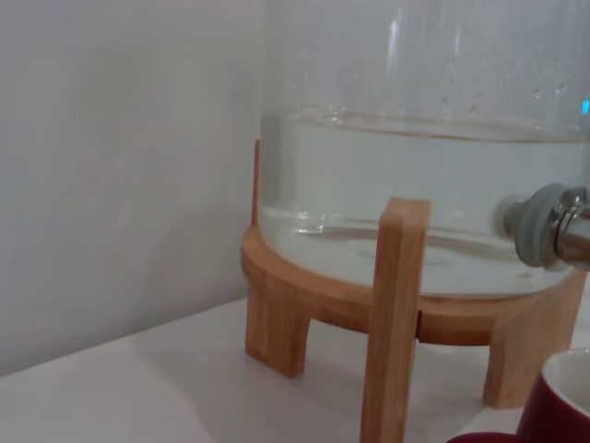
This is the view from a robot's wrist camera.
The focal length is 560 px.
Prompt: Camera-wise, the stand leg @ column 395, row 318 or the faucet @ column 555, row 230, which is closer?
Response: The stand leg.

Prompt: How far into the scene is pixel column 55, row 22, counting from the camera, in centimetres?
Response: 30.9 centimetres.

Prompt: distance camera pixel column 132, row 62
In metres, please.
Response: 0.347 metres.

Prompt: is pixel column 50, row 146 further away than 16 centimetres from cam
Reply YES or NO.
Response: YES.

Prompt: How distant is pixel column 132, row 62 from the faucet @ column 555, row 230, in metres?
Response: 0.257 metres.

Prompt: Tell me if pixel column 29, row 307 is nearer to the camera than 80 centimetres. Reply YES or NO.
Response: YES.

